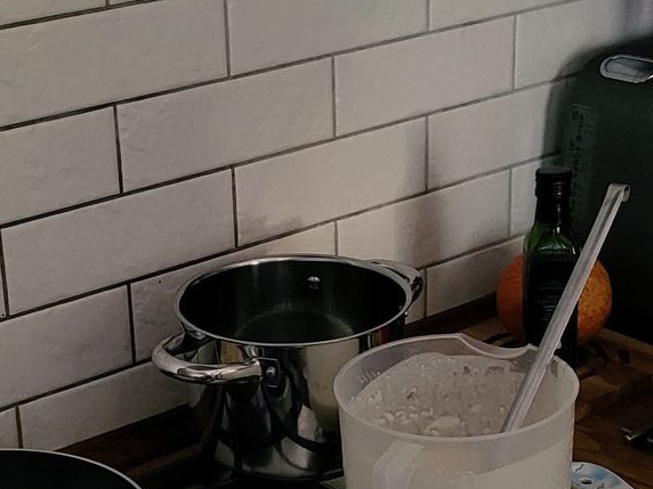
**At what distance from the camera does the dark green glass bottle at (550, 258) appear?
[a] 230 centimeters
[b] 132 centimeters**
a

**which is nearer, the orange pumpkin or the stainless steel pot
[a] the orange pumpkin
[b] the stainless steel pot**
b

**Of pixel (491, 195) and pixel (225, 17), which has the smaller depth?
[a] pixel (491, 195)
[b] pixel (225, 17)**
b

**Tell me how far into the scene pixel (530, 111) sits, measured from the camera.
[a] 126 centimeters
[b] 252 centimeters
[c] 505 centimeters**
b

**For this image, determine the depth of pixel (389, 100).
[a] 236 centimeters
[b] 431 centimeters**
a

